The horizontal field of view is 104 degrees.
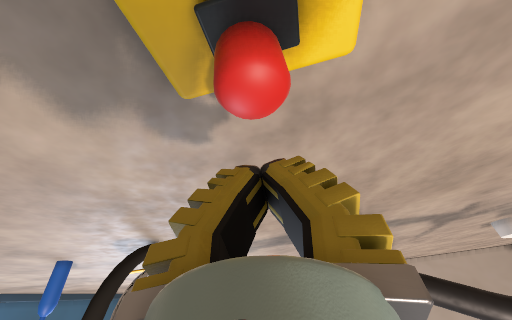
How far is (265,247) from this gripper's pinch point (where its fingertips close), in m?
1.243

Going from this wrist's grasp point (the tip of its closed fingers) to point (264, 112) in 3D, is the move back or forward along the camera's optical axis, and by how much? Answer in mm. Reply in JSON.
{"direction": "forward", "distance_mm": 74}

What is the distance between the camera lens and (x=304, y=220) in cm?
7.5

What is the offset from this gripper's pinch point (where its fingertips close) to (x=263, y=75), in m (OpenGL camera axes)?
(0.001, 0.086, -0.043)

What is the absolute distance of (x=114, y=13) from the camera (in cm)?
21.2

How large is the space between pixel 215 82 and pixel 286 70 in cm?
6.1

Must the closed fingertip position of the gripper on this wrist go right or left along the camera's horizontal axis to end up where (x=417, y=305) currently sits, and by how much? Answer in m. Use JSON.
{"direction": "right", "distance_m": 0.030}

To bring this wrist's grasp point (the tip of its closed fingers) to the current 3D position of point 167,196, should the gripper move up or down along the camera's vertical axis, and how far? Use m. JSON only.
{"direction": "down", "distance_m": 0.082}

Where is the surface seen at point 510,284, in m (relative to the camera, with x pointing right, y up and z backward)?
(3.016, -1.476, -2.390)

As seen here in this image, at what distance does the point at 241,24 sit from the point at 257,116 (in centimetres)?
8.2

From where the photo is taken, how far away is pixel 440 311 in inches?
94.77

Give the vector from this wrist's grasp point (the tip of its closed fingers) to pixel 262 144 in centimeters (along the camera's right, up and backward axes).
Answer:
(0.8, 5.1, -30.0)

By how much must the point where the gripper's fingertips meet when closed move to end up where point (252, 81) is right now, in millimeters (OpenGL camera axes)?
(-8, 82, -45)

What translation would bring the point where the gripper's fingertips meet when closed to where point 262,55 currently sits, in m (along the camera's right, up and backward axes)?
(0.000, 0.100, -0.039)

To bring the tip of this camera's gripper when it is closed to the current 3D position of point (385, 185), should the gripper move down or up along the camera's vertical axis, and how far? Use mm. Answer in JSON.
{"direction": "down", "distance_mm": 63}

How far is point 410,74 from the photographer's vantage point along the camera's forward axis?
0.312 meters

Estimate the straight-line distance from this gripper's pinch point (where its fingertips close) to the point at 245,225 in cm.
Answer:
2.4

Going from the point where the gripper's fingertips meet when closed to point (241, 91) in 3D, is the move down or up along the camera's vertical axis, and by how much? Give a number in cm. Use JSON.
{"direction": "up", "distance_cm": 7.6}

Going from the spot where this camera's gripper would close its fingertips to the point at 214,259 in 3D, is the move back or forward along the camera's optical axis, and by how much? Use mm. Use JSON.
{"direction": "back", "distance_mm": 48}
